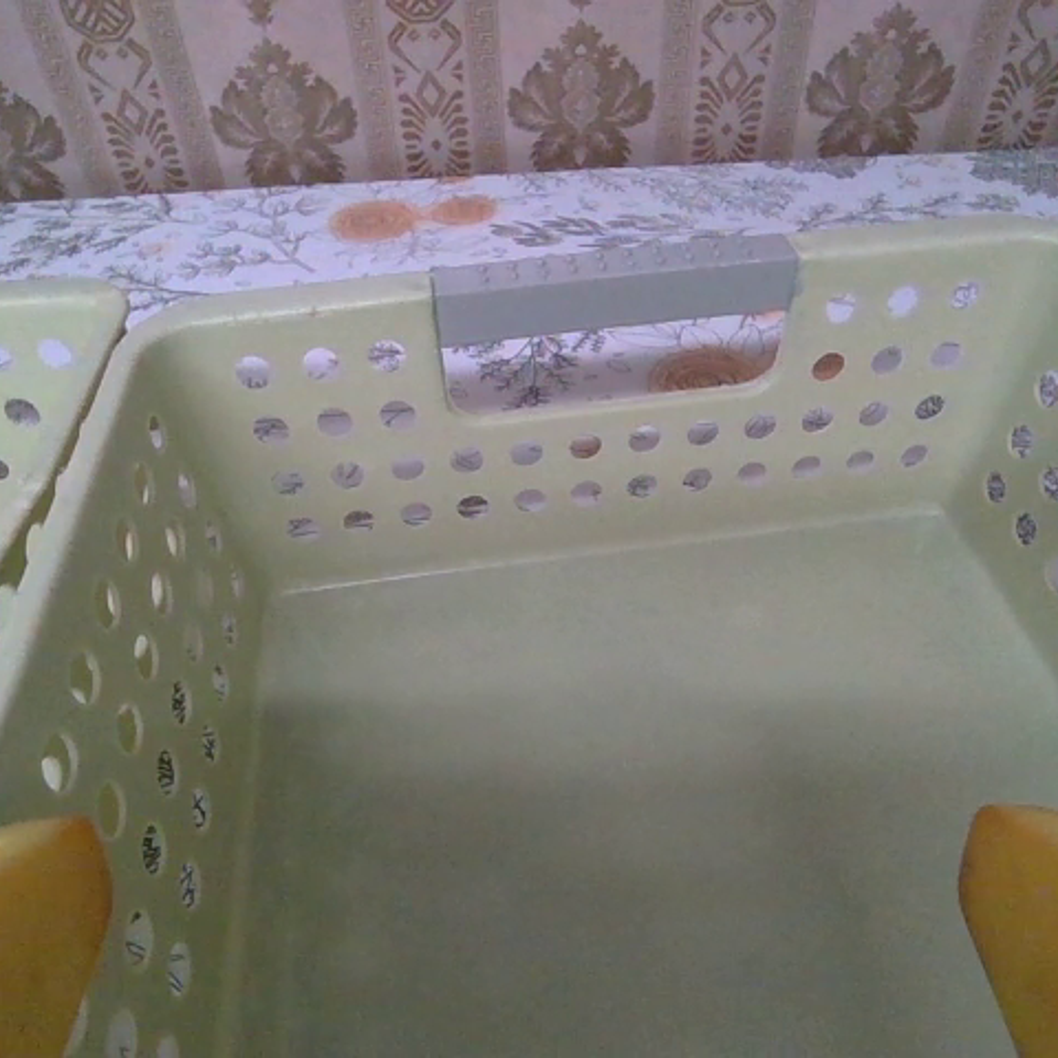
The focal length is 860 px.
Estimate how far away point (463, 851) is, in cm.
18.0
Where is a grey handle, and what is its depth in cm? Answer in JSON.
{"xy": [730, 274], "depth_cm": 18.6}
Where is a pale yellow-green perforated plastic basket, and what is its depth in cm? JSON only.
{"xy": [594, 748], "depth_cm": 19.5}
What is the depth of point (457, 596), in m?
0.227
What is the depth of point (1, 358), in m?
0.204
